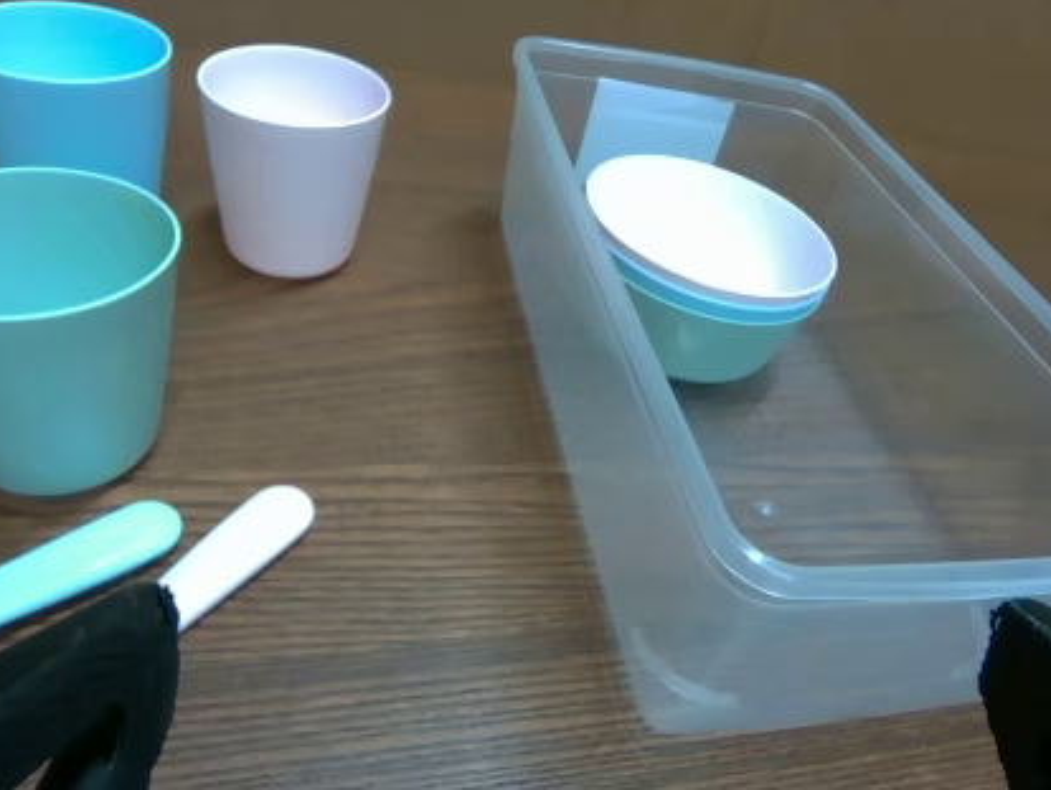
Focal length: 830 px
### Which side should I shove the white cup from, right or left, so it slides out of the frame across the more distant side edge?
left

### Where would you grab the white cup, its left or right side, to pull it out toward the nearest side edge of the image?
left

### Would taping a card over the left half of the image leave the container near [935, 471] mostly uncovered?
yes

